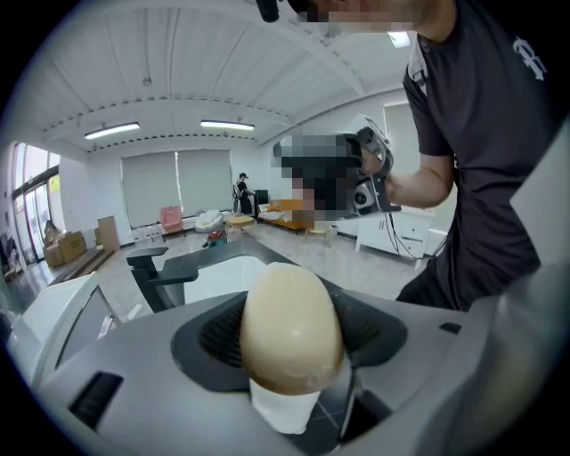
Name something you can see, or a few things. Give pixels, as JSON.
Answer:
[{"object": "soap", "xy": [291, 328]}]

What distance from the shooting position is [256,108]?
230.7 cm

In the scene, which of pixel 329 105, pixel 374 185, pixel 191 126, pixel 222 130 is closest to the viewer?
pixel 374 185

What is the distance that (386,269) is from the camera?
63.07 inches

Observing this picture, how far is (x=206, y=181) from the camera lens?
3.832 metres

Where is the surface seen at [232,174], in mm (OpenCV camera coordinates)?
(-1855, -1785, 4173)

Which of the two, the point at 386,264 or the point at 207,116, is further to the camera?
the point at 207,116

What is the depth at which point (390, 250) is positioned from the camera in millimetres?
1700

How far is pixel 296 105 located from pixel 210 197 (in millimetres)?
3644

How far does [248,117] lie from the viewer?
250.2cm

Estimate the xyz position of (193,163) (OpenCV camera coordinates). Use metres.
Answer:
(-2.886, -1.969, 3.439)

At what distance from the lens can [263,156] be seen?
4.379 m

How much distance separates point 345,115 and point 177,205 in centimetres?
503.6

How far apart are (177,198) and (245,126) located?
2.989 metres

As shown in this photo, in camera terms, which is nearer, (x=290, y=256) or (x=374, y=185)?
(x=374, y=185)

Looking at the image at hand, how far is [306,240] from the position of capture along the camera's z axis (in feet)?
9.329

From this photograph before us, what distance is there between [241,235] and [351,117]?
3.603m

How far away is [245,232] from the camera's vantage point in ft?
11.748
